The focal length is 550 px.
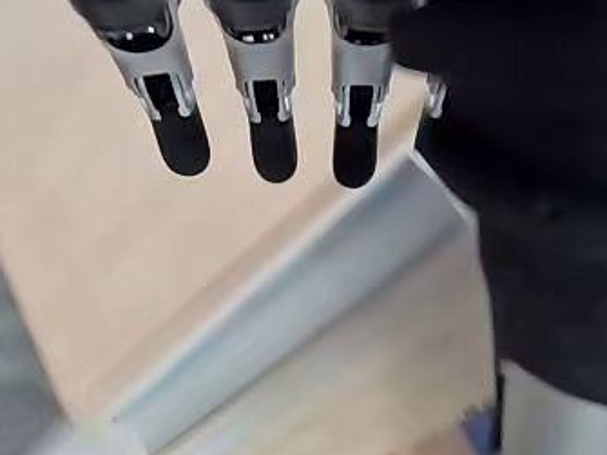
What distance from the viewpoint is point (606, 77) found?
4.3 cm

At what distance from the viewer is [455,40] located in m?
0.053

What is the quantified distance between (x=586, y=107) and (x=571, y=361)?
0.027 metres

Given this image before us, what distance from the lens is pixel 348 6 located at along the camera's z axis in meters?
0.126

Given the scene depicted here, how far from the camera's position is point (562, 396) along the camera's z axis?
0.194 feet

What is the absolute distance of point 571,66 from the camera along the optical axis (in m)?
0.045

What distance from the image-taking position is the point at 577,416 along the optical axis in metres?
0.060

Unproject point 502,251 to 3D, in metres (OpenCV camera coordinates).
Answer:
(0.021, 0.002, 0.056)

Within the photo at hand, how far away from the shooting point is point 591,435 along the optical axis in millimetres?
60

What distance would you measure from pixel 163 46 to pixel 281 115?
5.3 centimetres

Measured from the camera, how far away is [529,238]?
52 millimetres

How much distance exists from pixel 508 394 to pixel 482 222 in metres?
0.024

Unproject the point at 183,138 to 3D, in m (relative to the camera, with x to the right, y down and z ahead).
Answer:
(-0.039, -0.029, 0.189)

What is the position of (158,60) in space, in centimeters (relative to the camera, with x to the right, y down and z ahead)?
(-3.5, -4.1, 14.4)

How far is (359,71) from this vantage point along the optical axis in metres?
0.153
